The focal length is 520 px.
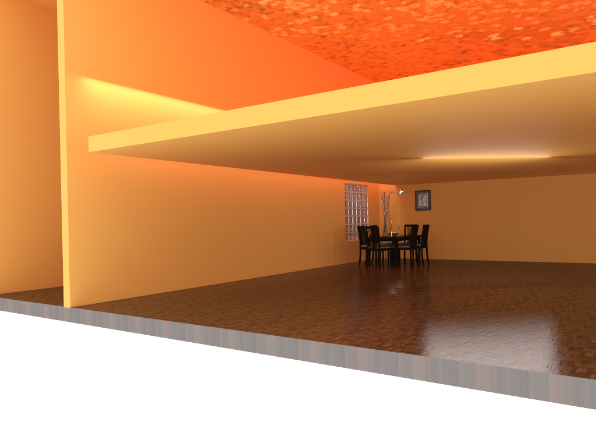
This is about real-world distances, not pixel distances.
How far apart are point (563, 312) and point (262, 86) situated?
19.3ft

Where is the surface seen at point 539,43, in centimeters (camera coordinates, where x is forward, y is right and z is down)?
(981, 458, -341)

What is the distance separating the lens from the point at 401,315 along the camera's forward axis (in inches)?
194

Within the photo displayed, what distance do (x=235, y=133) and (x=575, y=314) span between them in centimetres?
357

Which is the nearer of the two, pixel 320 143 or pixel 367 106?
pixel 367 106

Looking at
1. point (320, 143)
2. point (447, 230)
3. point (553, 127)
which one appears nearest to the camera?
point (553, 127)

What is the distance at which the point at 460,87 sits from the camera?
10.8 feet

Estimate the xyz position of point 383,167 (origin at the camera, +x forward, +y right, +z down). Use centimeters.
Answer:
(795, 132, -86)

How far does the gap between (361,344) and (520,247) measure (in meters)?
7.94

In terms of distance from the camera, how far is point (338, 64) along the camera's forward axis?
1086cm

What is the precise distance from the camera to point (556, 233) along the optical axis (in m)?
10.2

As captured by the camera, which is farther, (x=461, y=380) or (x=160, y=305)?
(x=160, y=305)

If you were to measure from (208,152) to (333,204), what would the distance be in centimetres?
516

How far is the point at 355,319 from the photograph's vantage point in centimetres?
476

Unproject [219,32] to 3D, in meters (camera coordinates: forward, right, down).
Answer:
(7.89, -1.21, -2.91)

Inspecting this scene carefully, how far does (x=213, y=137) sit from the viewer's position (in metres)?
4.77

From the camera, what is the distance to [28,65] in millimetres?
7507

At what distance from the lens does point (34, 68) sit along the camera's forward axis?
757cm

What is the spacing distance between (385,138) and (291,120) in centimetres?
133

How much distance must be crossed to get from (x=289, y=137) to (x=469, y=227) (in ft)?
24.4

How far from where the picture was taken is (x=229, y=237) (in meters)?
8.00

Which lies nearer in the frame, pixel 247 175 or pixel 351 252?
pixel 247 175

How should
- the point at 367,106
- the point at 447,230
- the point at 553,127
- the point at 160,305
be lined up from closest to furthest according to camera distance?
1. the point at 367,106
2. the point at 553,127
3. the point at 160,305
4. the point at 447,230
